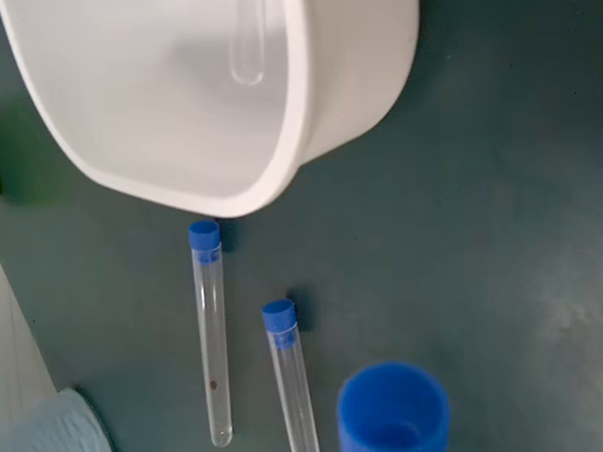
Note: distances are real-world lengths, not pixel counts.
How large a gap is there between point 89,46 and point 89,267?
263mm

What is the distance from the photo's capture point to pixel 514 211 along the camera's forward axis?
155 millimetres

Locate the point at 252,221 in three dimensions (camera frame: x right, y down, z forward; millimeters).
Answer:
(-22, -2, 265)

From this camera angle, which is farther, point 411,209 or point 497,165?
point 411,209

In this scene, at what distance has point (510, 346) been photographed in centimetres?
17.2

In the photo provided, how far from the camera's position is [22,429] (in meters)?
0.542

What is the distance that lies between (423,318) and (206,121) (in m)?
0.118

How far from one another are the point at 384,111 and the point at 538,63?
0.050m

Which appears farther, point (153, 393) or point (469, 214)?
point (153, 393)

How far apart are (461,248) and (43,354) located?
0.622 meters

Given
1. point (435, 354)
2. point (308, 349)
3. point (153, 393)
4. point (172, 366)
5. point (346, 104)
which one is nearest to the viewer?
point (346, 104)

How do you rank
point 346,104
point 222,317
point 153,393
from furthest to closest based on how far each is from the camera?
point 153,393 > point 222,317 > point 346,104

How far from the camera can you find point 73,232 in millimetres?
451

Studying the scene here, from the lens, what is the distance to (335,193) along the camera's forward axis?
214 mm

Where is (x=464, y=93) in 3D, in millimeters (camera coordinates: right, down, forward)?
(53, -40, 157)

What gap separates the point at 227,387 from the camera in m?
0.338

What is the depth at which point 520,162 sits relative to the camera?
14.9 cm

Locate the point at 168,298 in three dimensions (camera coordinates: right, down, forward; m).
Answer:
(-0.086, 0.047, 0.363)

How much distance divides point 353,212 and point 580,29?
0.350 ft

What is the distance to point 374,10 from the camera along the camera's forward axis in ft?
0.433

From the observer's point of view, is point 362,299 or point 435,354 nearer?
point 435,354

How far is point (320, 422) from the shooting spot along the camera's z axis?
0.277 m

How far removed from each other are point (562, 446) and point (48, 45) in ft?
0.789
